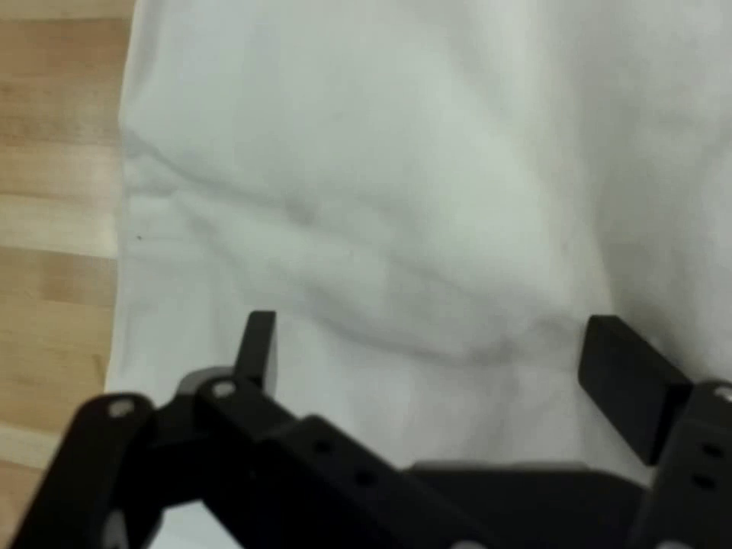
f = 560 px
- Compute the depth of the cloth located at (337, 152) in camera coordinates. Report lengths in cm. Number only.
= 20.1
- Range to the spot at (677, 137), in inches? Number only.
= 6.8
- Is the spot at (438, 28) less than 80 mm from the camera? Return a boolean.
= false
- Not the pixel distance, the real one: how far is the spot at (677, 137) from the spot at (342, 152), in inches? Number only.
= 4.1
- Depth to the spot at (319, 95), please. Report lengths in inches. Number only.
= 7.9
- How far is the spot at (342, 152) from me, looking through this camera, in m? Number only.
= 0.201
